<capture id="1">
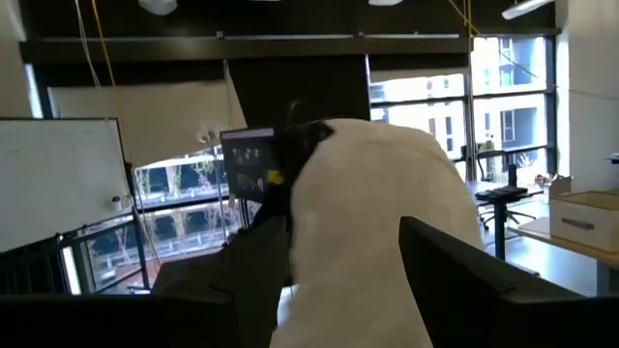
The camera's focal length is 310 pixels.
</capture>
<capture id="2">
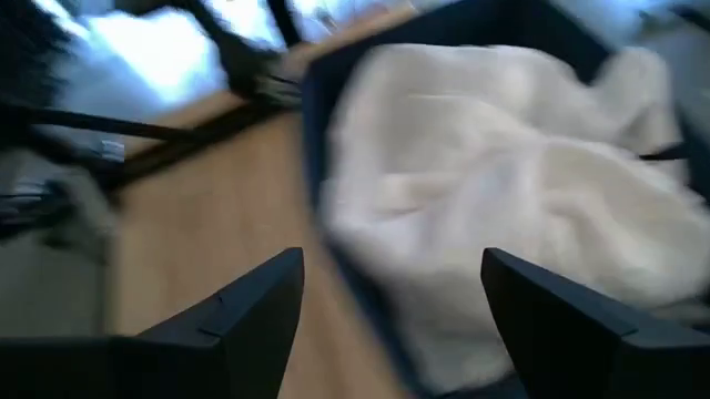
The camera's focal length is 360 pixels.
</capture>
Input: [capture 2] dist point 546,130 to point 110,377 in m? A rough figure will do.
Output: approx. 0.4 m
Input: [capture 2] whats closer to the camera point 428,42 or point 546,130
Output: point 546,130
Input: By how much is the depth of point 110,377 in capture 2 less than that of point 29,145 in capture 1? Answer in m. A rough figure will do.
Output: 2.2 m
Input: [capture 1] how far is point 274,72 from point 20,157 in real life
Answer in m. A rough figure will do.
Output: approx. 2.0 m
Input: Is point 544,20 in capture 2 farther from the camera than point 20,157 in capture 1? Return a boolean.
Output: false
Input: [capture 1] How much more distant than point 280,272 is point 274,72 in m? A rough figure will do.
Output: approx. 2.7 m
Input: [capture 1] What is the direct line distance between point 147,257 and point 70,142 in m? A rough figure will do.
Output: approx. 1.4 m
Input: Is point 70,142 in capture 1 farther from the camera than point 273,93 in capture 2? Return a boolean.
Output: true
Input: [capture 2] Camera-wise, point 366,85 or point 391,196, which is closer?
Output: point 391,196
